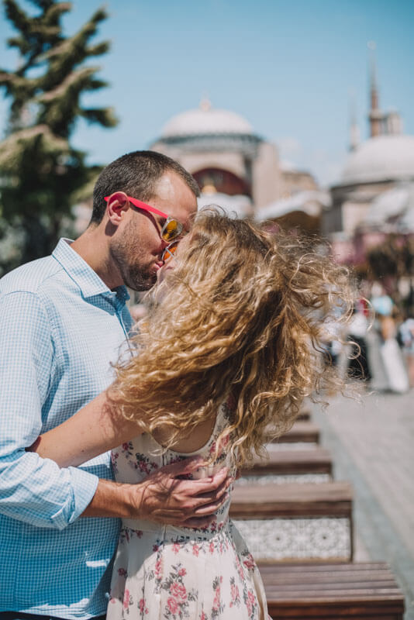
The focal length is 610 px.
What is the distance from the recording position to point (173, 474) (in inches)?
64.9

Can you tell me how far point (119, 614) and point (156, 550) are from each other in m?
0.21

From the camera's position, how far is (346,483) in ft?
13.6

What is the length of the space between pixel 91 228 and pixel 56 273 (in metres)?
0.25

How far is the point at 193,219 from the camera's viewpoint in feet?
6.43

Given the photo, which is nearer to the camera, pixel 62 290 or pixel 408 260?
pixel 62 290

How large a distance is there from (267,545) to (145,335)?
10.1ft

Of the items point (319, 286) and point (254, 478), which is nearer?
point (319, 286)

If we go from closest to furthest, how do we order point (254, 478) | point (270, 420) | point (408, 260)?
point (270, 420)
point (254, 478)
point (408, 260)

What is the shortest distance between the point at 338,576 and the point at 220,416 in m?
1.83

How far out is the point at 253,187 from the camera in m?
53.0

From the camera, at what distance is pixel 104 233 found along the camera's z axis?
194 centimetres

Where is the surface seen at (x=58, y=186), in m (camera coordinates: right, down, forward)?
(-3.00, -2.50, 12.34)

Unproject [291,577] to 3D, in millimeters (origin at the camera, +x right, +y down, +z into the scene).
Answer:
(431, 1372, 3127)

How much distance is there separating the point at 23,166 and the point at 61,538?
1108 cm

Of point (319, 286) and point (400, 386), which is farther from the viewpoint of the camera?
point (400, 386)

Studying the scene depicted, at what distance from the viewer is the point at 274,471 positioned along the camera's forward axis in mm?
5066

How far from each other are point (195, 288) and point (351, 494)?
9.56ft

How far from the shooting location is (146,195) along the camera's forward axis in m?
1.92

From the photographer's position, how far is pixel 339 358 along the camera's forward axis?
1387cm

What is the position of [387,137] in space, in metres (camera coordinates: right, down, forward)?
(20.86, -19.96, 70.62)

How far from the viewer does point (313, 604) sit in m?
2.92

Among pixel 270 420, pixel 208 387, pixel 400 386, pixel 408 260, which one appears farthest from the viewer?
pixel 408 260
